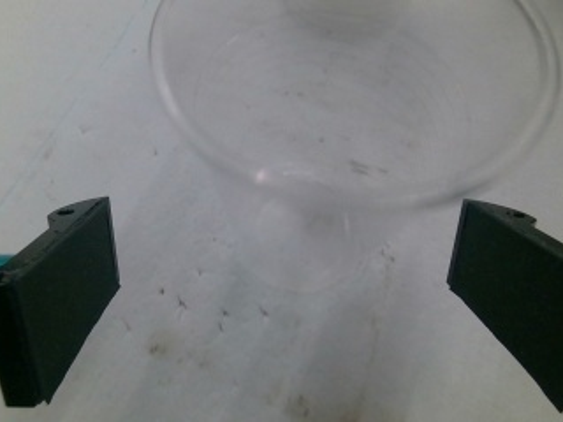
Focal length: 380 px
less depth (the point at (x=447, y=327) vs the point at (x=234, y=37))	the point at (x=447, y=327)
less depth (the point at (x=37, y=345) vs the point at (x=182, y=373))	the point at (x=37, y=345)
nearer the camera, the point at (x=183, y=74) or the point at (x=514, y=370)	the point at (x=514, y=370)
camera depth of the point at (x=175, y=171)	16 cm
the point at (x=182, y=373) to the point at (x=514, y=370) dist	11 cm
